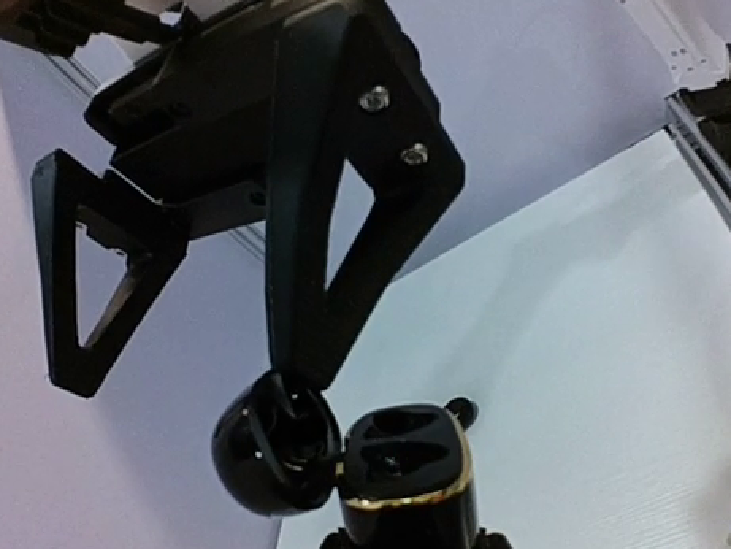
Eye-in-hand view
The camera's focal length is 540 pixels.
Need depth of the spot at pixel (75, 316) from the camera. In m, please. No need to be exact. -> Roughly 0.16 meters.
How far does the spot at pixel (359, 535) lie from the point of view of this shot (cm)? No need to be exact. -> Roughly 8 centimeters from the viewpoint.
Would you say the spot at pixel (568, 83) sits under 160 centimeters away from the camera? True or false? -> True
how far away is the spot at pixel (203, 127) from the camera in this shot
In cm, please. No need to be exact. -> The spot at pixel (203, 127) sits about 16 centimeters away.
